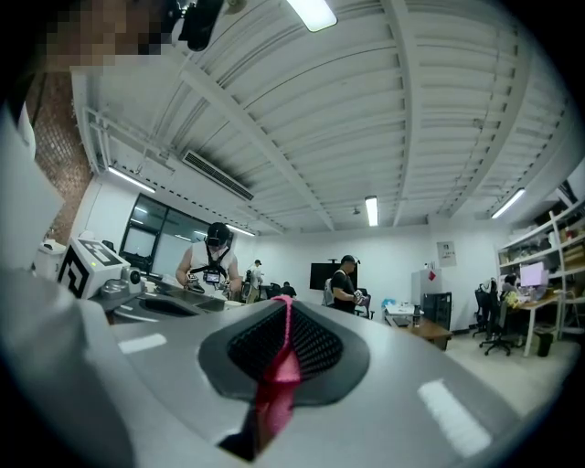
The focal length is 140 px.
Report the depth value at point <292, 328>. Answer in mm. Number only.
98

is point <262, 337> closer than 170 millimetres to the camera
Yes

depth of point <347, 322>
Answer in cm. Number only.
7.1

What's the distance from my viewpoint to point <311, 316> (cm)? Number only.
8.2

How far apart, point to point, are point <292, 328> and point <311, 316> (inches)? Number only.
1.2

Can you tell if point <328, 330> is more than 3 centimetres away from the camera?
Yes

